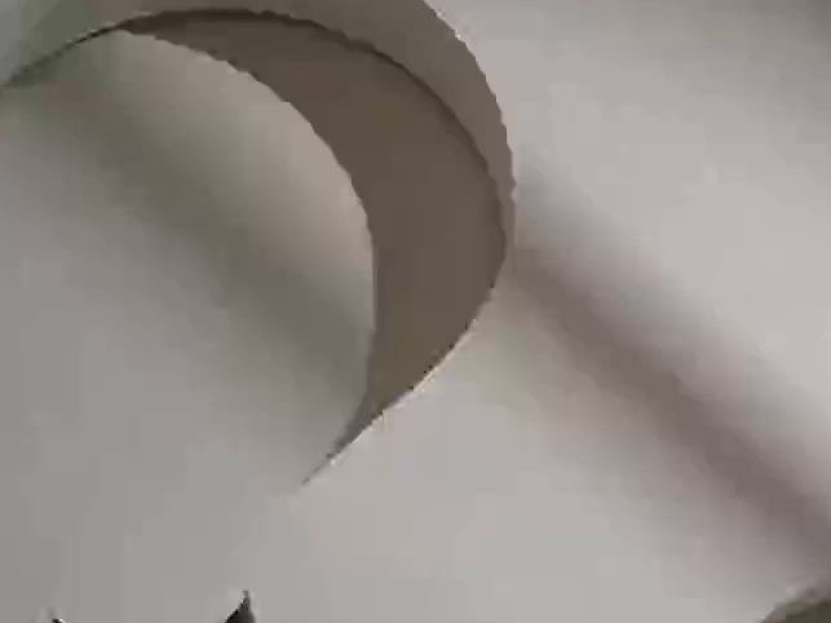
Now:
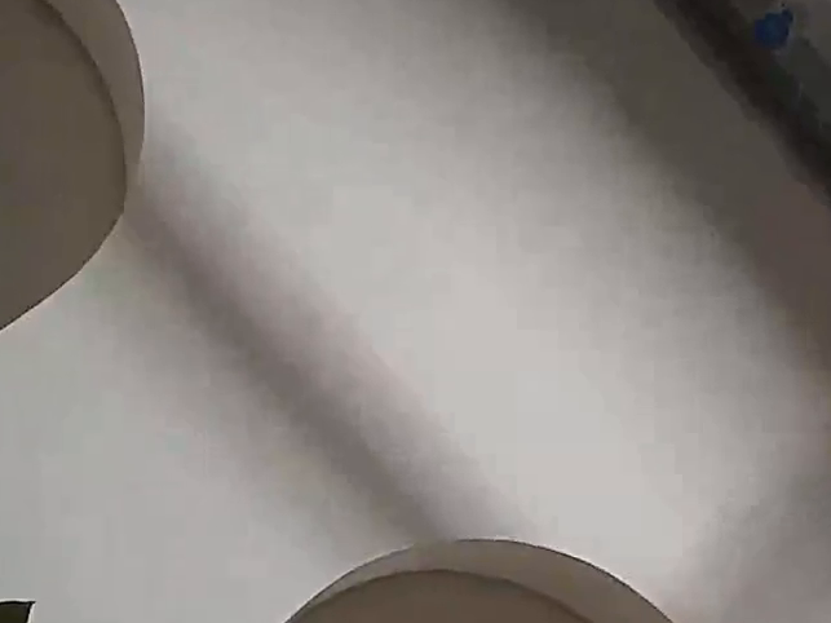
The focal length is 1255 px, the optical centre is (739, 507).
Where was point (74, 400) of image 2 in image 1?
[480, 463]
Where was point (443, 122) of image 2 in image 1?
[814, 118]
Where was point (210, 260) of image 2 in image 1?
[596, 302]
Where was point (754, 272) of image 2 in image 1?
out of view
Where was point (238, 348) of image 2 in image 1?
[635, 389]
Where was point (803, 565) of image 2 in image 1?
out of view
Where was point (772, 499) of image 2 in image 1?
out of view
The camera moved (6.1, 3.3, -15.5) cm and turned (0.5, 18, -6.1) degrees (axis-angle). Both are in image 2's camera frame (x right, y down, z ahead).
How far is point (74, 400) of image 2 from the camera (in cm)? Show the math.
Same point in image 1: (480, 463)
Lens distortion: too large to triangulate
Estimated depth ~ 146.1 cm
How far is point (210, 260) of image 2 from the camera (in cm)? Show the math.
Same point in image 1: (596, 302)
Lens distortion: too large to triangulate
Estimated depth ~ 160.4 cm
